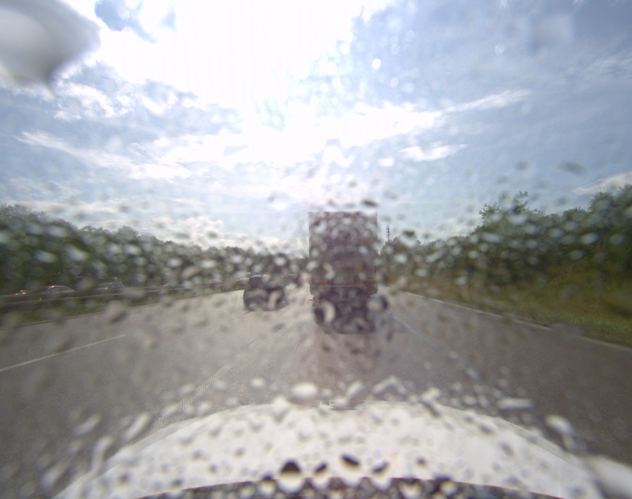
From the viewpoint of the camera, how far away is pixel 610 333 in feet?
24.3

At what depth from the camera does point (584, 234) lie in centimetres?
1867

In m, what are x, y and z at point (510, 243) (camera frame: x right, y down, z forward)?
(14.14, -0.41, 23.84)

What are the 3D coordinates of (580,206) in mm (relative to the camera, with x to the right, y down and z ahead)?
(17996, -2870, 22241)

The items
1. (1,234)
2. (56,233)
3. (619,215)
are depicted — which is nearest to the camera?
(619,215)

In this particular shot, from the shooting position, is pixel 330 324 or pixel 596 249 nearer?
pixel 330 324

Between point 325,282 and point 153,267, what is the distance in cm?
6886

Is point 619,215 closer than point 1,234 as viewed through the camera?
Yes

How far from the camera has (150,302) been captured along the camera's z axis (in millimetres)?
19397

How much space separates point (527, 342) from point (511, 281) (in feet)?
67.1

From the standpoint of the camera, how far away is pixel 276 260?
40.8ft

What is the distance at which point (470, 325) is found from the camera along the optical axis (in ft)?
30.3

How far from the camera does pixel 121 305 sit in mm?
16921

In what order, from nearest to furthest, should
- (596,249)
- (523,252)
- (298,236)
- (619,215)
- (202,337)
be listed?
(202,337) → (298,236) → (619,215) → (596,249) → (523,252)

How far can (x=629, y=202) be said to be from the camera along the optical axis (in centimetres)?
1540

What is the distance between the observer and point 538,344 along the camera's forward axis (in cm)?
654

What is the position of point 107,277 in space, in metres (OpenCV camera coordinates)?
(-38.40, 5.21, 64.46)

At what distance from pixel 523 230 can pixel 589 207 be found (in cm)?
548

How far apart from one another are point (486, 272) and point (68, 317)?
27.1 meters

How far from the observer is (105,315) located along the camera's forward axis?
1372 cm

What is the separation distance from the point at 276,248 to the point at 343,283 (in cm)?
279

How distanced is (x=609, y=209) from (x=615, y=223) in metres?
2.56

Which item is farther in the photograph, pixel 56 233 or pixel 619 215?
pixel 56 233
